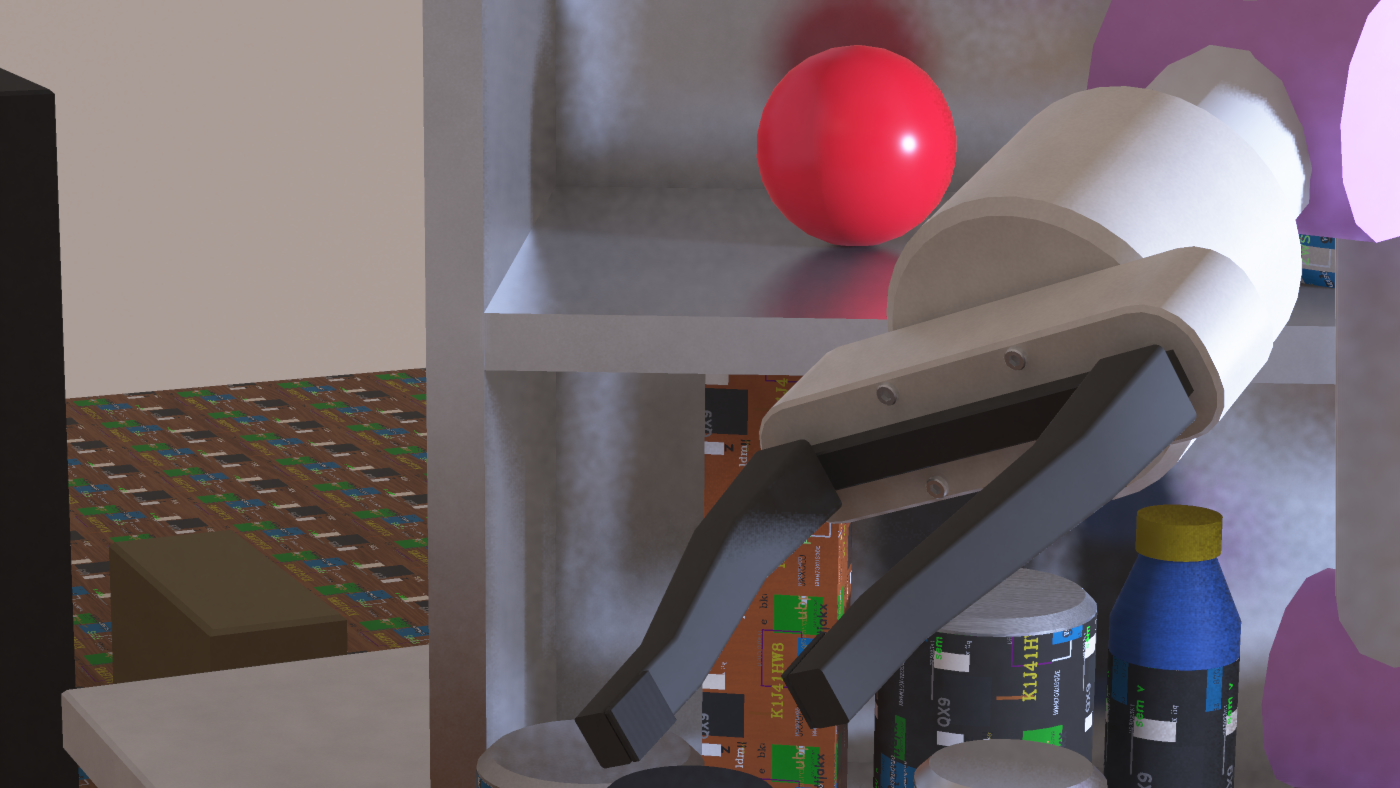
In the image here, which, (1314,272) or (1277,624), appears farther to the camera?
(1277,624)

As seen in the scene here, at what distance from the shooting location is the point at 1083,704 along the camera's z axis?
3.416 ft

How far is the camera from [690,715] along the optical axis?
1.215 metres

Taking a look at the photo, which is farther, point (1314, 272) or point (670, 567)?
point (670, 567)

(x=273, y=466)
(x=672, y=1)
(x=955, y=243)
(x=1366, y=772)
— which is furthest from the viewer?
(x=273, y=466)

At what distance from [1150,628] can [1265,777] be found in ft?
0.470

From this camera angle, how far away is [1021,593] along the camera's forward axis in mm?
1051

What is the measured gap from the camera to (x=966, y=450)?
2.112ft

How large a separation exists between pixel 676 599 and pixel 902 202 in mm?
418

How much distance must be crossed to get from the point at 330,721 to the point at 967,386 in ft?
2.367

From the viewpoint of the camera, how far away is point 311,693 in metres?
1.356

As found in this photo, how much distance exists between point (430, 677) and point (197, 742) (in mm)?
370

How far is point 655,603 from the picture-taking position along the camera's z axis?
1206 millimetres

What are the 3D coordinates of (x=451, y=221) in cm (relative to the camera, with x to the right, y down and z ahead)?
(-7.3, -5.1, 91.7)

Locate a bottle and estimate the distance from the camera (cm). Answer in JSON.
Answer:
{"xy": [1173, 658], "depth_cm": 108.9}

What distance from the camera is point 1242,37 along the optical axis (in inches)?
28.93

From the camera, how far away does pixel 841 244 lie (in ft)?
3.404

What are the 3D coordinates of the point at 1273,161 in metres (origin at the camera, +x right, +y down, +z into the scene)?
(0.130, -0.053, 0.710)
